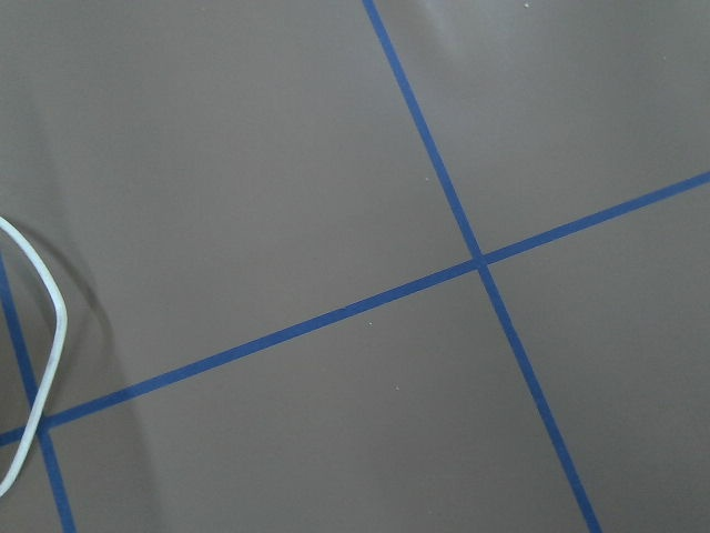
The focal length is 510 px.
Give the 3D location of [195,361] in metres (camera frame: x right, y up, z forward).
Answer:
(-0.138, -0.080, 0.445)

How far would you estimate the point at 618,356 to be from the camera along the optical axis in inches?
18.37

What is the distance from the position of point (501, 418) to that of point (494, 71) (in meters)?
0.332

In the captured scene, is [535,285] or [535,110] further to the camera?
[535,110]

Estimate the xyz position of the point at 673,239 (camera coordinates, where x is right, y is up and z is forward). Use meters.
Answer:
(0.305, 0.028, 0.491)

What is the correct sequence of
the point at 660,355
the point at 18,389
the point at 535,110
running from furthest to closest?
the point at 535,110 > the point at 660,355 > the point at 18,389

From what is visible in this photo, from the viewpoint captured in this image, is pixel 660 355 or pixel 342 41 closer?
pixel 660 355

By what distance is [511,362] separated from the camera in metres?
0.461

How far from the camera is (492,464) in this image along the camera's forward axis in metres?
0.443

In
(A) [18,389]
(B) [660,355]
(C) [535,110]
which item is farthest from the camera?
(C) [535,110]

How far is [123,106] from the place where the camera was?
0.483 m

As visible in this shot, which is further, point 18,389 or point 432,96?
point 432,96

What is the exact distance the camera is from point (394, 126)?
49.5cm

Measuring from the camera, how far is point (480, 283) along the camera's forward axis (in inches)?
18.59

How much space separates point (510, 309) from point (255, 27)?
36.6 centimetres

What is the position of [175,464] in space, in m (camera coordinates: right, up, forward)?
(-0.149, -0.163, 0.429)

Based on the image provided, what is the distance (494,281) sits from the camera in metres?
0.473

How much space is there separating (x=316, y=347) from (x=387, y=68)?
0.279 meters

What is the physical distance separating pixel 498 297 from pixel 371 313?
11.8 cm

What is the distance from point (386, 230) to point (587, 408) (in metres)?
0.239

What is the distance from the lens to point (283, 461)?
0.434 m

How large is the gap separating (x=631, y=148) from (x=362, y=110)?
0.877 ft

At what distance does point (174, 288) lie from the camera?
45.5 centimetres
